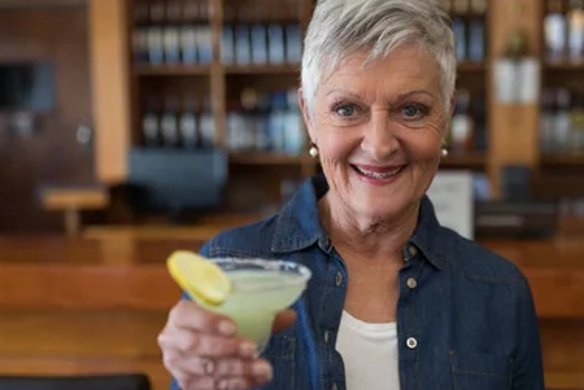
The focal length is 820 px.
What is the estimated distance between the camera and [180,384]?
1037 millimetres

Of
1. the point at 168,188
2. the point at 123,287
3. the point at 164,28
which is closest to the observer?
the point at 123,287

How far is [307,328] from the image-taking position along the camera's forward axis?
3.99 ft

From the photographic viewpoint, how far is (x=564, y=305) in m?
1.93

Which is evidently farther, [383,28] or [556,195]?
[556,195]

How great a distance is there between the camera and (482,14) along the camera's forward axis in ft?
17.0

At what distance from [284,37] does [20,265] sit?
3.51 metres

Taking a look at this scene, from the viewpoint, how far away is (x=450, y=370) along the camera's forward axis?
3.94 feet

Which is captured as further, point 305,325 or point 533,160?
point 533,160

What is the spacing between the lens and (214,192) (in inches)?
184

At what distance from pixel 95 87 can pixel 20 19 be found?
1.07 m

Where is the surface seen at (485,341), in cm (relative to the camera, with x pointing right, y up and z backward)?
(29, -22, -123)

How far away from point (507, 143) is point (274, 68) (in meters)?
1.55

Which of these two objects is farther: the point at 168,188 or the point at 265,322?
the point at 168,188

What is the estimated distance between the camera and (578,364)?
207 cm

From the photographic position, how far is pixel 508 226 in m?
2.80

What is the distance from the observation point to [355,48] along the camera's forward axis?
44.5 inches

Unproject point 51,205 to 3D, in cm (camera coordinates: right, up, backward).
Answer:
(-133, -6, -464)

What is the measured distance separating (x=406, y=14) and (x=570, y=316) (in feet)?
3.61

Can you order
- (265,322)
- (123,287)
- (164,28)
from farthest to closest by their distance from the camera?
(164,28) → (123,287) → (265,322)

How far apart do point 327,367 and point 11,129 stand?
5.62 metres

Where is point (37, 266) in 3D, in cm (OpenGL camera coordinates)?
(-64, -18, -211)

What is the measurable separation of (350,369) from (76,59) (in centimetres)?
538
